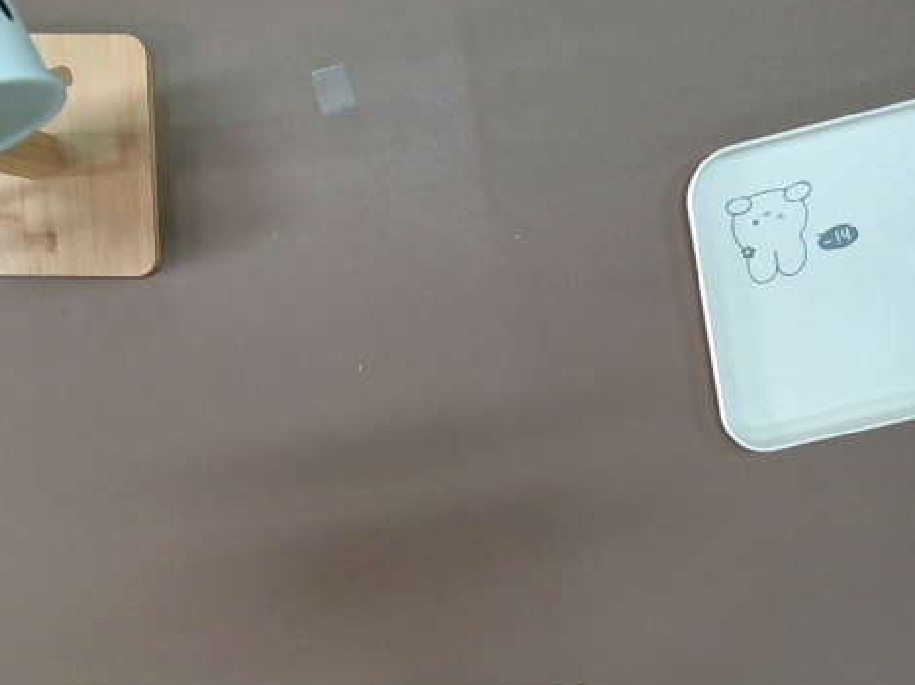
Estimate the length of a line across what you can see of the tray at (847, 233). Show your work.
Physical size ~ 21.6 cm
Edge pixels: (832, 122), (899, 420)
Size in pixels = sqrt((899 - 832)**2 + (420 - 122)**2) = 305 px
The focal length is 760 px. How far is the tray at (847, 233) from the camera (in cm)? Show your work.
Distance from the camera = focal length * physical size / size in pixels = 760 * 21.6 / 305 = 53.8 cm
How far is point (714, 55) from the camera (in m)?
0.501
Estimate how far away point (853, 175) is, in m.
0.512
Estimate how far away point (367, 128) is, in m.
0.516
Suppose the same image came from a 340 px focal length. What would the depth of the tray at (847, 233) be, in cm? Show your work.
Distance from the camera = focal length * physical size / size in pixels = 340 * 21.6 / 305 = 24.1 cm
